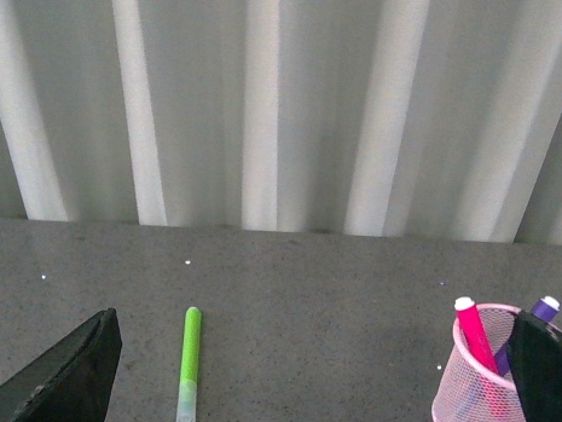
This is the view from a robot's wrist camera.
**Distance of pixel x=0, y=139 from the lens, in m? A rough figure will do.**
0.63 meters

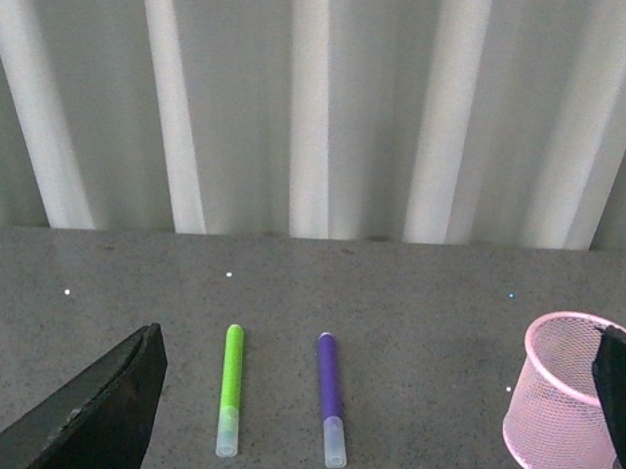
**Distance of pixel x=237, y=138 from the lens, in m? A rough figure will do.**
0.63 meters

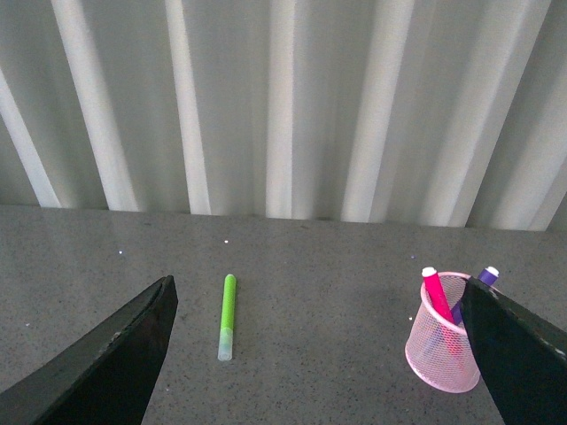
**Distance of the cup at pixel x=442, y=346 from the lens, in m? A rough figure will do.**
0.36 meters

